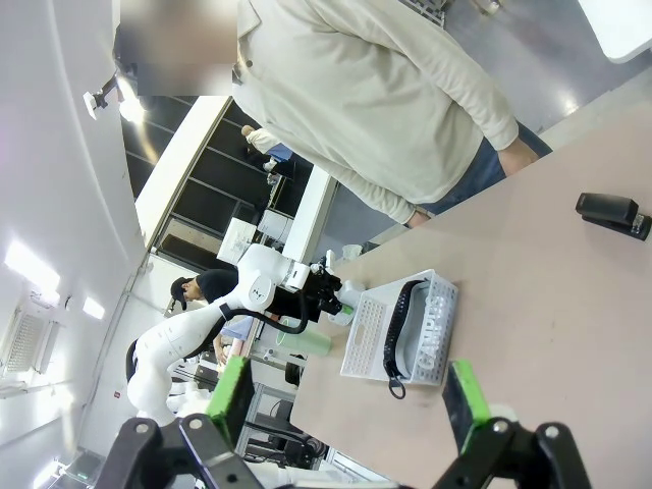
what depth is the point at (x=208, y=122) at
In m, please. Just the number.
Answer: 4.720
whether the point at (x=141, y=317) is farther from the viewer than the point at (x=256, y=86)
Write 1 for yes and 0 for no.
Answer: 1
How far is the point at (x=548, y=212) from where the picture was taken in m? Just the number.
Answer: 0.498
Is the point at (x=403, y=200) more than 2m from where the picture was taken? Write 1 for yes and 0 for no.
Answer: 0
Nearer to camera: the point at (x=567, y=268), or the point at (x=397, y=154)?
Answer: point at (x=567, y=268)
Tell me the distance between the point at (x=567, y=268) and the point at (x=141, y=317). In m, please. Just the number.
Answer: 5.416
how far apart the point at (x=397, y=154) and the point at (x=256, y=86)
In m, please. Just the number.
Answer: 0.316
